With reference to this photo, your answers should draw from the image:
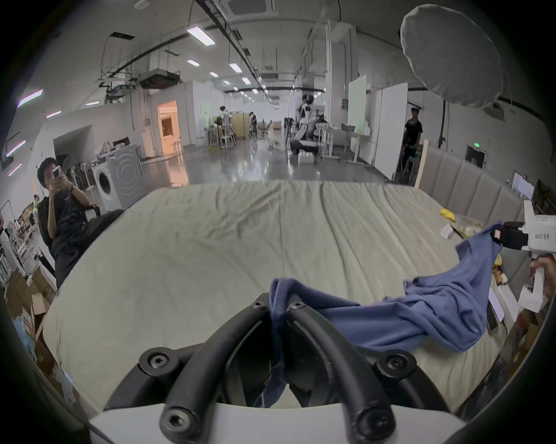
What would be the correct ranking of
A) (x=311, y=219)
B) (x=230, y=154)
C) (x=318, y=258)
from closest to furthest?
1. (x=318, y=258)
2. (x=311, y=219)
3. (x=230, y=154)

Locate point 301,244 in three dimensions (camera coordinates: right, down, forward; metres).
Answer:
(0.068, 0.065, 0.492)

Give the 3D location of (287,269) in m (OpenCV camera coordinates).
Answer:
(0.025, 0.121, 0.413)

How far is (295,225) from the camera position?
575 millimetres

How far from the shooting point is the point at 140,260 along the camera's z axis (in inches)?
16.16

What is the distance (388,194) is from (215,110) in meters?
7.45

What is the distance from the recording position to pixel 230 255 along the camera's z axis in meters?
0.45

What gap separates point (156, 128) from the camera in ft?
16.04

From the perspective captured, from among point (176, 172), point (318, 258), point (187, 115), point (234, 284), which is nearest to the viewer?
point (234, 284)

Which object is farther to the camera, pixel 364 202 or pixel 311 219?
pixel 364 202

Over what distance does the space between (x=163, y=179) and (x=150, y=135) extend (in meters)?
4.32

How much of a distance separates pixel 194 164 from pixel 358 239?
14.696 feet

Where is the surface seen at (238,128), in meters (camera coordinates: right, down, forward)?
(-1.640, -3.896, 5.950)

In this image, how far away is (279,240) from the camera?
50.5cm

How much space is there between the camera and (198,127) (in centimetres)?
542.1

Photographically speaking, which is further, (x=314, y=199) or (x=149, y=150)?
(x=149, y=150)

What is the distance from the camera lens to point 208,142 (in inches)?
223.31

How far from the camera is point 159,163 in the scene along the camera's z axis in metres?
4.39

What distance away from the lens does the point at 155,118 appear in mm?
4665

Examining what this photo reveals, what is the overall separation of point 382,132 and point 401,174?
1.07m

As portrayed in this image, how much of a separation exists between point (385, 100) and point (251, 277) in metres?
3.67

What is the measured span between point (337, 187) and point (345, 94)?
559.4 cm

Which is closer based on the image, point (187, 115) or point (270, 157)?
point (270, 157)
